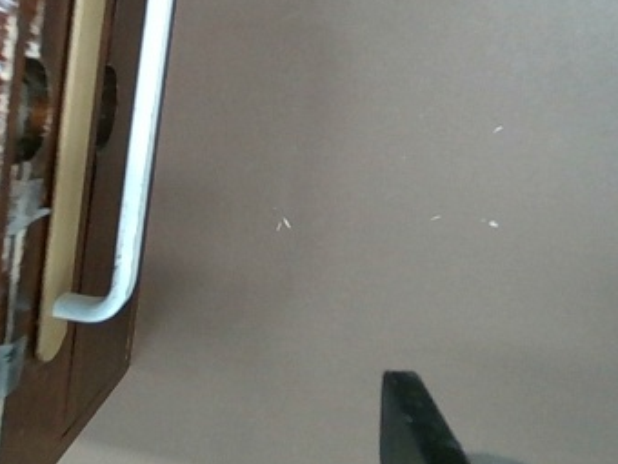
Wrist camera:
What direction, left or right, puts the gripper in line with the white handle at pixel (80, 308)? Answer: Left, as far as I can tell.
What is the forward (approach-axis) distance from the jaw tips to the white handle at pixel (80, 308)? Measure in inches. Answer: That'd be 4.8 inches.
